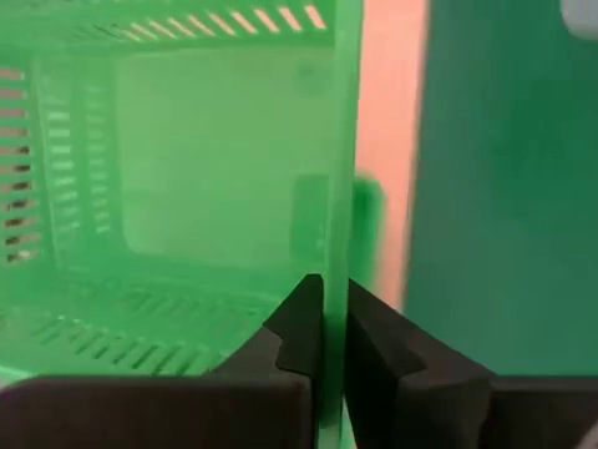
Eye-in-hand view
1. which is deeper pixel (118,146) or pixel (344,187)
Pixel (118,146).
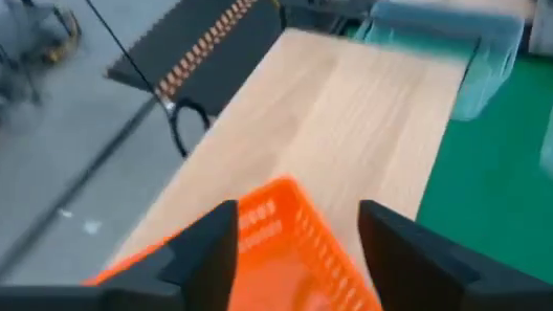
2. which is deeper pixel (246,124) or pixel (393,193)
Pixel (246,124).
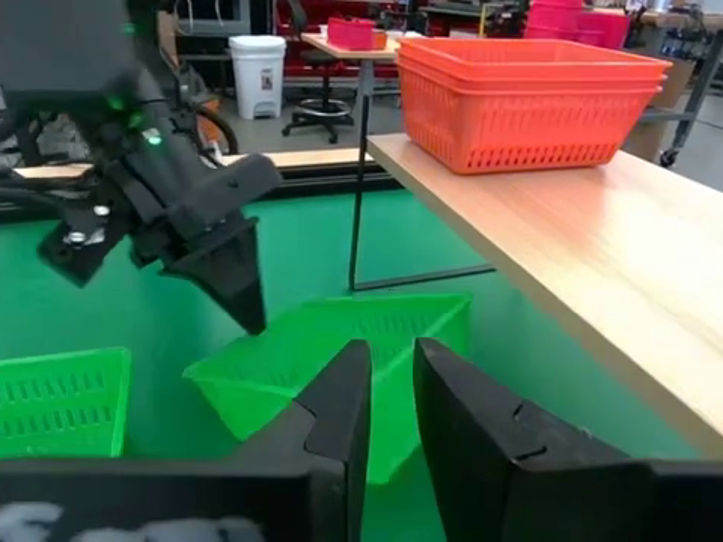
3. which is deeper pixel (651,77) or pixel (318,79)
Pixel (318,79).
